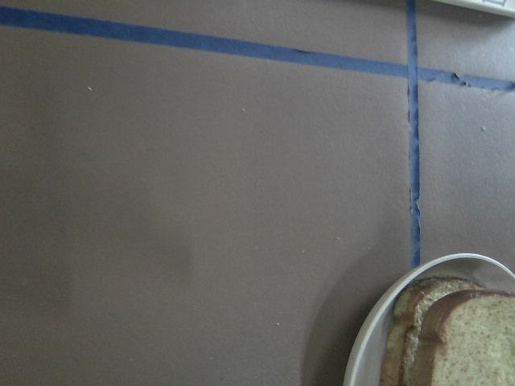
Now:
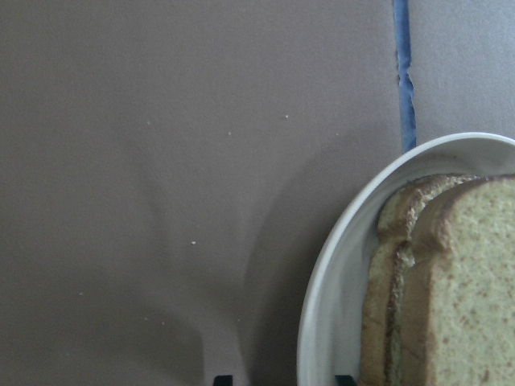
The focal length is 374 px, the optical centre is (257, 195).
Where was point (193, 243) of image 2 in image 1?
[277, 324]
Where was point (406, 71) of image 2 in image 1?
[416, 202]
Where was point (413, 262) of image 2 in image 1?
[417, 340]
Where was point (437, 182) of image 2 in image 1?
[434, 287]
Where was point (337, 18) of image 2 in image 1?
[373, 171]
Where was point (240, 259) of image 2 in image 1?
[305, 333]
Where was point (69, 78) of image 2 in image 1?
[214, 221]
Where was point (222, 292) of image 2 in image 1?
[293, 355]
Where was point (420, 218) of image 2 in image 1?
[426, 316]
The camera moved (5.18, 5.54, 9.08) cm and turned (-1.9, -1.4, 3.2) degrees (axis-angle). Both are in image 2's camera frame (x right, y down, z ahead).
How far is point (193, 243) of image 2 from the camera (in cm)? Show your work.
Same point in image 1: (277, 324)
Lens distortion: small
With the camera's turn undone = (277, 324) rotated by (1.9, 1.4, -3.2) degrees = (293, 309)
Disparity in x = 293 - 193 = 100 px
Pixels from centre = 293 - 257 = 36 px
Depth = (focal length * move right - pixels from centre * move ahead) / disparity = (374 * 5.18 - 36 * 9.08) / 100 = (1937.32 - 326.88) / 100 = 1610.44 / 100 = 16.1 cm
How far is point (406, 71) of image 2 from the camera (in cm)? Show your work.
Same point in image 1: (416, 202)
Lens distortion: small
With the camera's turn undone = (416, 202) rotated by (1.9, 1.4, -3.2) degrees = (427, 180)
Disparity in y = 180 - 71 = 109 px
Pixels from centre = 180 - 195 = -15 px
Depth = (focal length * move down - pixels from centre * move ahead) / disparity = (374 * 5.54 - (-15) * 9.08) / 109 = (2071.96 - (-136.2)) / 109 = 2208.16 / 109 = 20.3 cm
